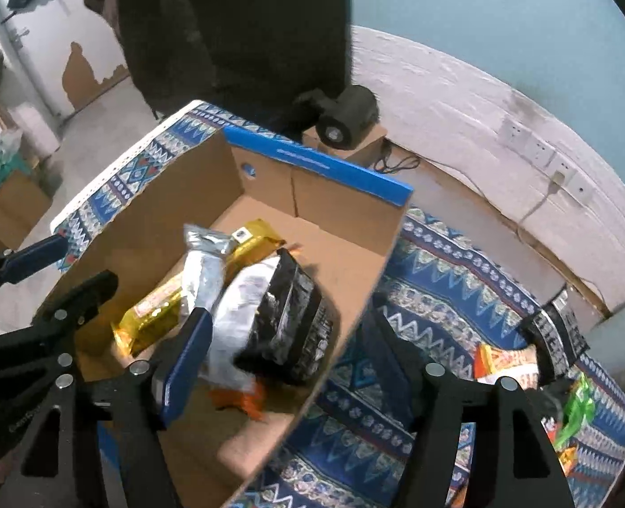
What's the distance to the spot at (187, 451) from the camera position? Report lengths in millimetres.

201mm

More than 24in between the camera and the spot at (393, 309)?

Nope

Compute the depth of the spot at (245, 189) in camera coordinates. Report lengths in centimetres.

34.4cm

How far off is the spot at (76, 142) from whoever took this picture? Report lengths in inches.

44.6in

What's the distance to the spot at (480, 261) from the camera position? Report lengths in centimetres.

26.9cm

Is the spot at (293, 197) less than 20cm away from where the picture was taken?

Nope

